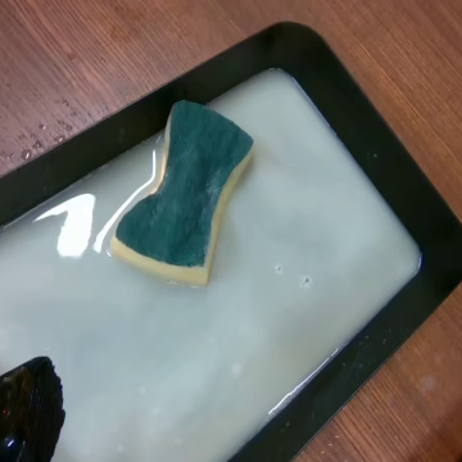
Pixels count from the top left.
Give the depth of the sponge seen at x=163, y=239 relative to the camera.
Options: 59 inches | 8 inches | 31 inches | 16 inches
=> 8 inches
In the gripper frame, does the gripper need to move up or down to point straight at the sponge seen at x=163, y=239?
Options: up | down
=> down
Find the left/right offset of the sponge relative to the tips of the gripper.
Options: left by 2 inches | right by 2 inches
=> left by 2 inches
